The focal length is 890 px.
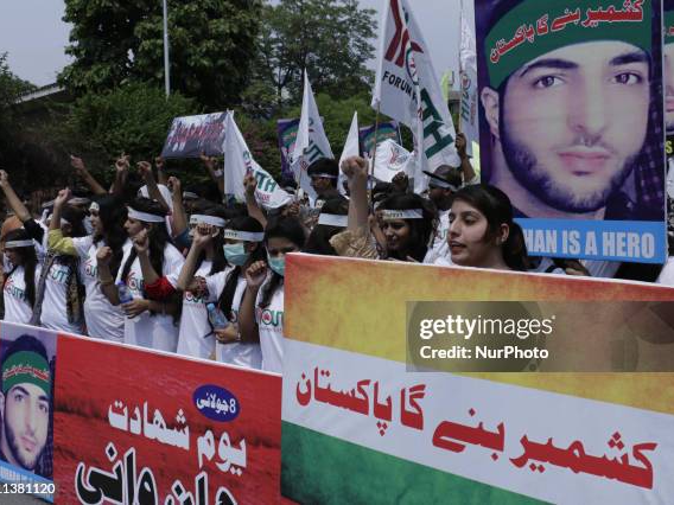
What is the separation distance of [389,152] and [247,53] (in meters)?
25.5

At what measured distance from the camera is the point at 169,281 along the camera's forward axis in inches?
211

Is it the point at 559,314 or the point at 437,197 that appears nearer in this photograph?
the point at 559,314

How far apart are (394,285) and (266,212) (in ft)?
15.1

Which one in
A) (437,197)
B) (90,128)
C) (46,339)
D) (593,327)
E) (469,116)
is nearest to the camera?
(593,327)

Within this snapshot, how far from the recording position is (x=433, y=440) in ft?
9.73

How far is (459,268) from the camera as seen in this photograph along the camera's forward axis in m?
2.85

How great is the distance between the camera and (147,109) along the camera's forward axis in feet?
77.7

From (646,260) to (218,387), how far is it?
6.13 ft

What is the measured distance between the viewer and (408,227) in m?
4.85

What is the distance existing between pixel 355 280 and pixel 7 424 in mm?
2890

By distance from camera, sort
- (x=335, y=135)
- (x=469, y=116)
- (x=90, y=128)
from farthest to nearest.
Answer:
(x=335, y=135), (x=90, y=128), (x=469, y=116)

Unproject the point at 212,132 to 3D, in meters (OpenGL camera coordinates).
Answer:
(-1.36, 1.32, -9.73)

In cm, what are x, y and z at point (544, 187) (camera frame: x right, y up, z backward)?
(88, 27, -376)

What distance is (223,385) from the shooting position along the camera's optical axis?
3881 mm

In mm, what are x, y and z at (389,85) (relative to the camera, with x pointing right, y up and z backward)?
(383, 1208, -6424)

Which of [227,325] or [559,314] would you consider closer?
[559,314]

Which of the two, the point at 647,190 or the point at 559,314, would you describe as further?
the point at 647,190

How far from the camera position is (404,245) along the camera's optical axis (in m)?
4.85

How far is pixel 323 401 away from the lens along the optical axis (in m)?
3.33

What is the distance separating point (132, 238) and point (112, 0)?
2901 centimetres

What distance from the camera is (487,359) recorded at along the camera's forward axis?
9.13 feet

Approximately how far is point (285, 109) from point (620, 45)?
1781 inches
